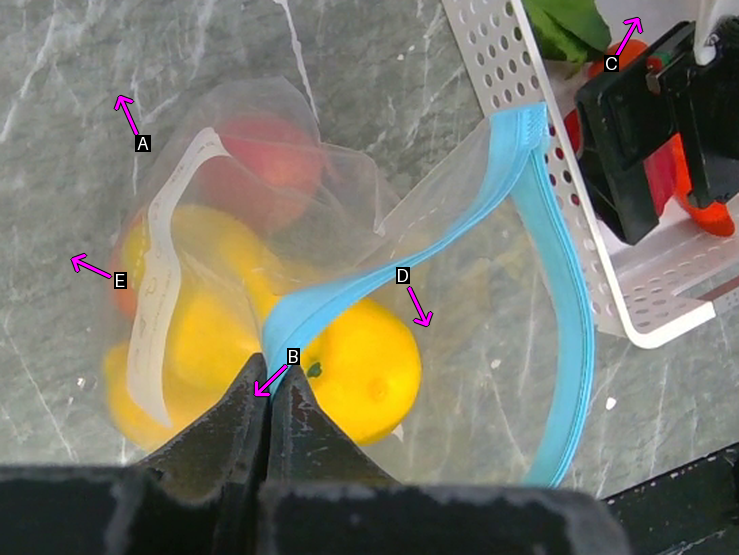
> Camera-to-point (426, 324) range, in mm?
422
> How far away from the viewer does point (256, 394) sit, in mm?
110
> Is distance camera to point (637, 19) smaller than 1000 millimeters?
Yes
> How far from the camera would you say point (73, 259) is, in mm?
343
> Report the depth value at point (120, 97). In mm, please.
350
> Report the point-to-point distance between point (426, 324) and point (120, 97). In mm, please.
253
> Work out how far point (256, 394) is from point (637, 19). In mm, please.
473
